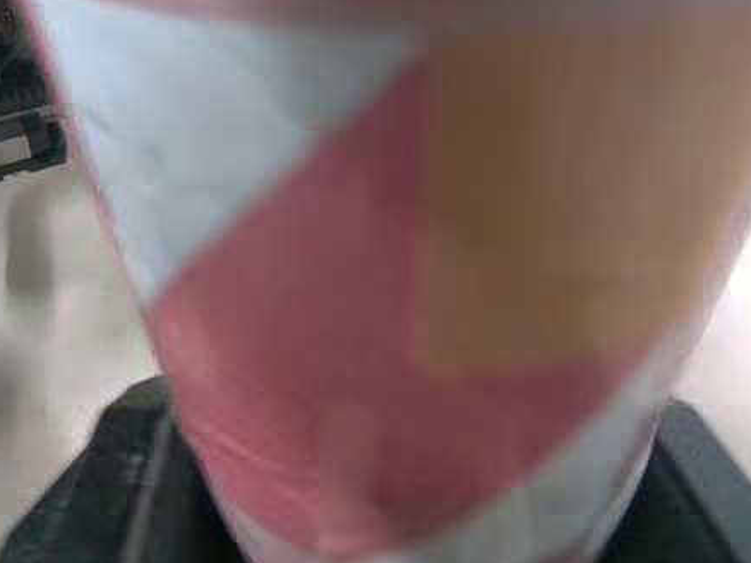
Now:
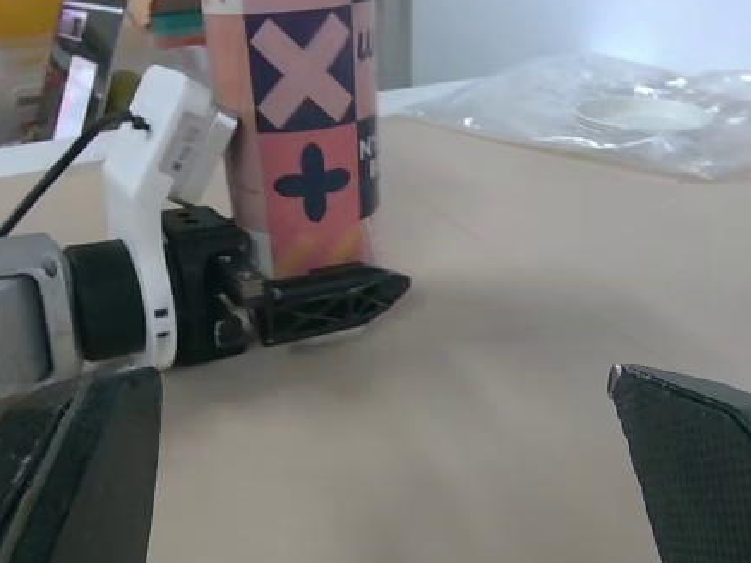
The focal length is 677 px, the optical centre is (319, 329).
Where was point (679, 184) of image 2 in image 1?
out of view
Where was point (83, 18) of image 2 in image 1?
out of view
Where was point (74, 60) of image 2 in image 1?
out of view
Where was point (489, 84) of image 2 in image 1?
out of view
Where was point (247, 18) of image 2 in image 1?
out of view
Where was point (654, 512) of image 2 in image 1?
on the gripper
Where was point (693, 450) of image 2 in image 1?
on the gripper
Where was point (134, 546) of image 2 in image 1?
on the gripper
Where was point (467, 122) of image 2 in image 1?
out of view
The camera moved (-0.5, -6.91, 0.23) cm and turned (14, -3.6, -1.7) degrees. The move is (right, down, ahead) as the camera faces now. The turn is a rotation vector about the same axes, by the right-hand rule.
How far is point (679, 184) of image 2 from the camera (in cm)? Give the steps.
Match in image 1: out of view, so can't triangulate
Estimated depth: about 43.7 cm
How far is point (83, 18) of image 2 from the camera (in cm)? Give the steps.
Match in image 1: out of view, so can't triangulate
Estimated depth: about 83.8 cm
